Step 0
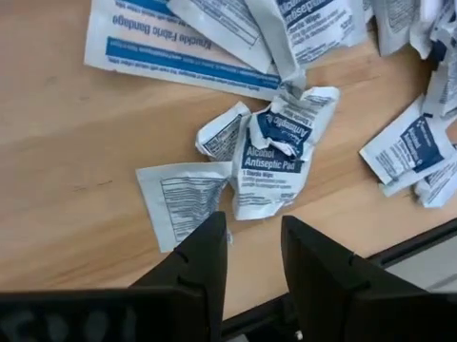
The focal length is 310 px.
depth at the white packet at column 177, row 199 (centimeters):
14.6
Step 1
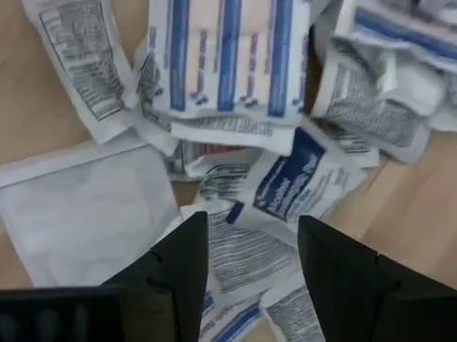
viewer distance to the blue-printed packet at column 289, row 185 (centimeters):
12.8
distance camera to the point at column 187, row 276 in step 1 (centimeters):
7.1
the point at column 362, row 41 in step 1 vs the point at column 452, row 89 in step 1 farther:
point at column 452, row 89 in step 1
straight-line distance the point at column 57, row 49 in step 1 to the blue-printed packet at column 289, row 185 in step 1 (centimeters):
10.0
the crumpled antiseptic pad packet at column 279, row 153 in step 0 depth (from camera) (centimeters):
15.5
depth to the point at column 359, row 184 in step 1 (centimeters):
14.5
